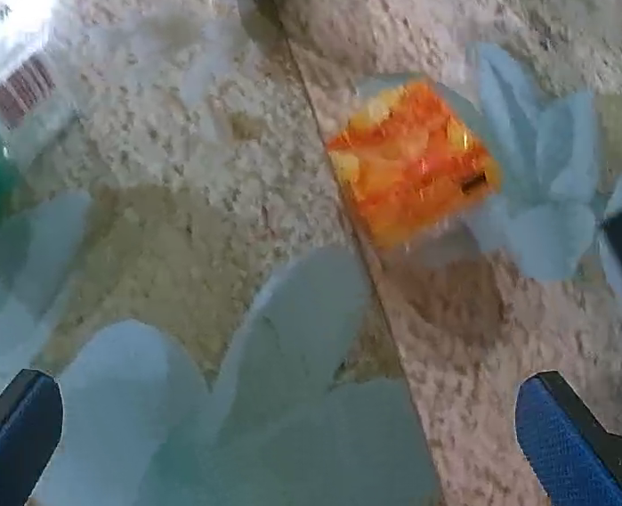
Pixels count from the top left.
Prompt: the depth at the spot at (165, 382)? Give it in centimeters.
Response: 22.0

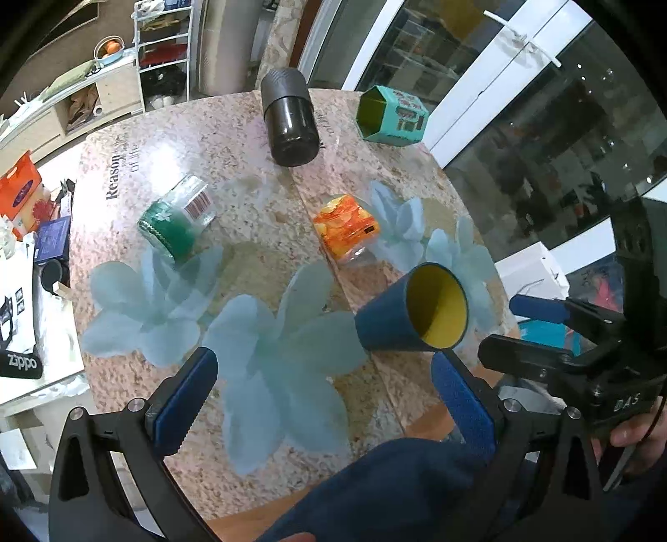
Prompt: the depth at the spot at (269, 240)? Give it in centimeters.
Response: 29.5

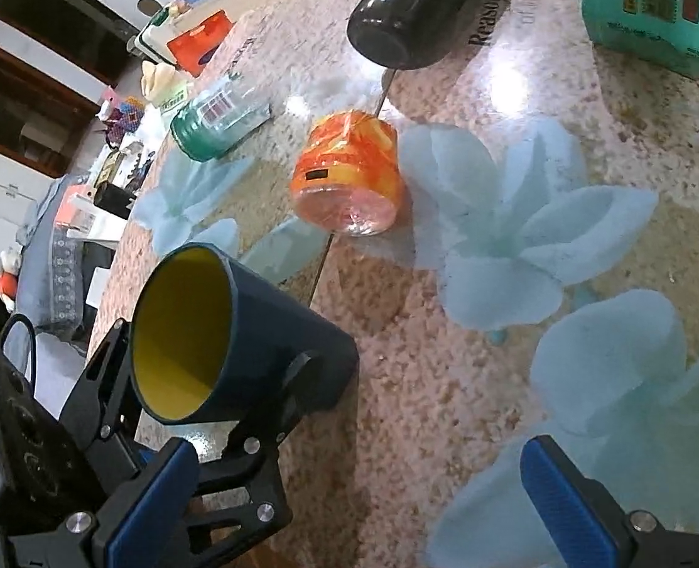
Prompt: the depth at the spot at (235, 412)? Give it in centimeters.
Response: 14.6

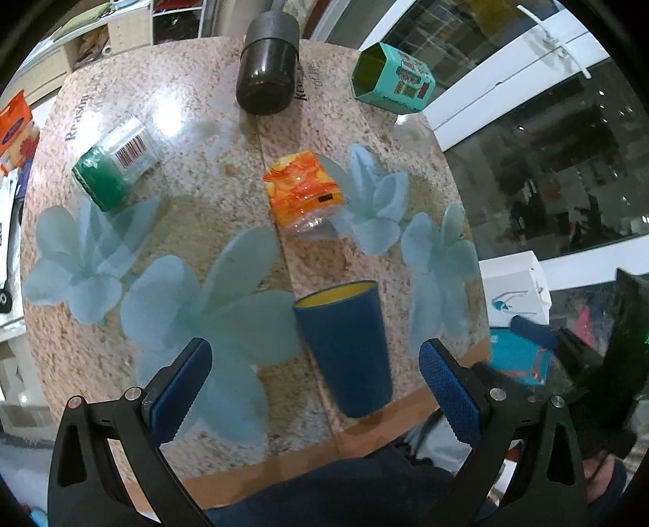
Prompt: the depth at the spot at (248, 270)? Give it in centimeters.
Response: 23.0

